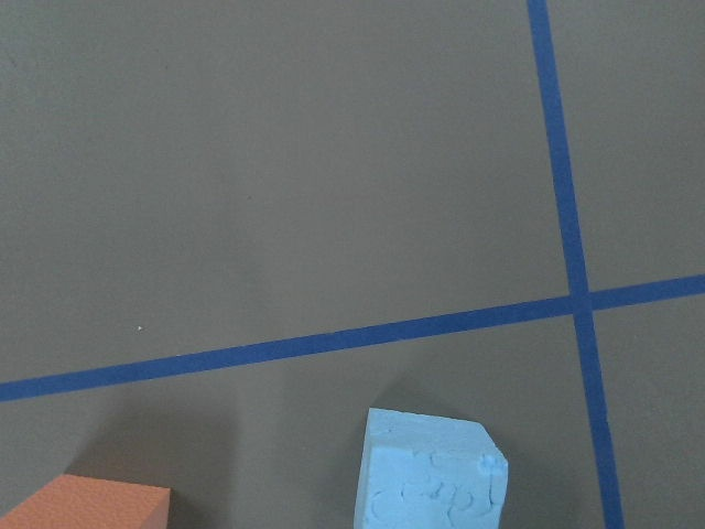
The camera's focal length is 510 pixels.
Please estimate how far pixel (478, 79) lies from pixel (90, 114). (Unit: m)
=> 0.205 m
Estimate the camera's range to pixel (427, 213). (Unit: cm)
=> 26.9 cm
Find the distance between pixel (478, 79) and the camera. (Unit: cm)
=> 26.7 cm
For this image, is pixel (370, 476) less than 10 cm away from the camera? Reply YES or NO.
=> NO
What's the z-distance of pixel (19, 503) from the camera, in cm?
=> 27.5 cm
